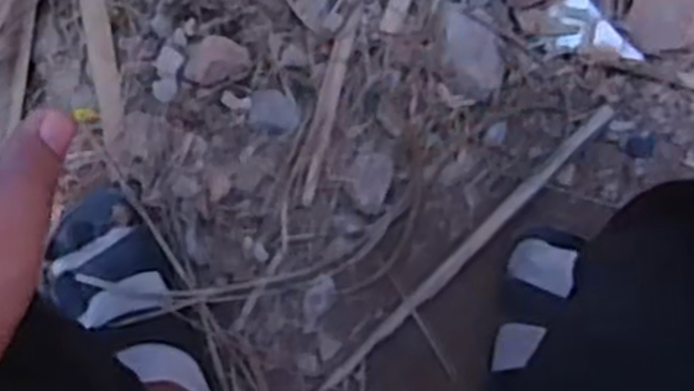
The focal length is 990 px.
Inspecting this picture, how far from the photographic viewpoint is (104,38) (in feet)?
2.651

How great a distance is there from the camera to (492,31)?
30.89 inches

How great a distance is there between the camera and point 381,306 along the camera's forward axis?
2.649ft

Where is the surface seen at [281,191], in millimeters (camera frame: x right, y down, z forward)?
(-53, -3, 789)

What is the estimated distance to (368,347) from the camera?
0.810m

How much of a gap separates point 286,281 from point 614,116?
0.945ft

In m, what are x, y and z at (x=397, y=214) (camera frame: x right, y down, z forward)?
(0.039, 0.015, 0.799)

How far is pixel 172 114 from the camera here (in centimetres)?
81.2

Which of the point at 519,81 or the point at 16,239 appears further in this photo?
the point at 519,81

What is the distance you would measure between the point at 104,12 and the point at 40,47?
2.44 inches

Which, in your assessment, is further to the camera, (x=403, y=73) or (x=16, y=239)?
(x=403, y=73)

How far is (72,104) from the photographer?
0.826m

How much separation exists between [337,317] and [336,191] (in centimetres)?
10.3

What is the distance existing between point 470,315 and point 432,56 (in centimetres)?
20.5

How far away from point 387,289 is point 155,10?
30.6cm

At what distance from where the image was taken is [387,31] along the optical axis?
0.794 metres

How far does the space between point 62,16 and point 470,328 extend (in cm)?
42.2

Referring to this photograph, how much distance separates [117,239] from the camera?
796 mm

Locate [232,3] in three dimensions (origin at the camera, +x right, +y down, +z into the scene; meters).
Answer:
(-0.098, -0.162, 0.833)

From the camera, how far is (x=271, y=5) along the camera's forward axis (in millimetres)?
819
